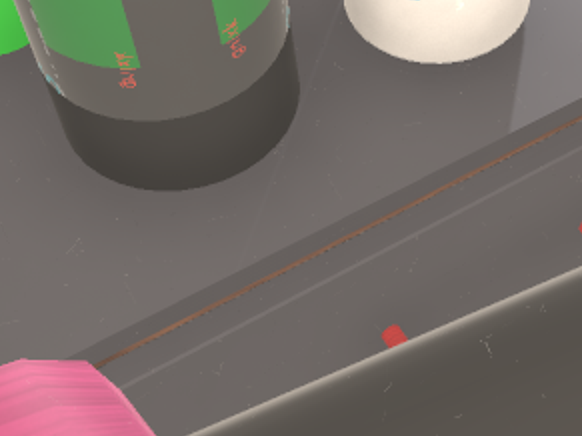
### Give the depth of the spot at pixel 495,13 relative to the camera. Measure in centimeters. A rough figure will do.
49

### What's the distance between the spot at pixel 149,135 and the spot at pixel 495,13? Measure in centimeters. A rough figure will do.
13

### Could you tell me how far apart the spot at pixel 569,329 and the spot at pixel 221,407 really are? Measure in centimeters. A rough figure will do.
30

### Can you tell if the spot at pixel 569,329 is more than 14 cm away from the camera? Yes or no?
yes

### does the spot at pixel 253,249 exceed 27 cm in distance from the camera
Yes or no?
yes

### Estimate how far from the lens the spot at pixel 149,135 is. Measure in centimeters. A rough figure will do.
46

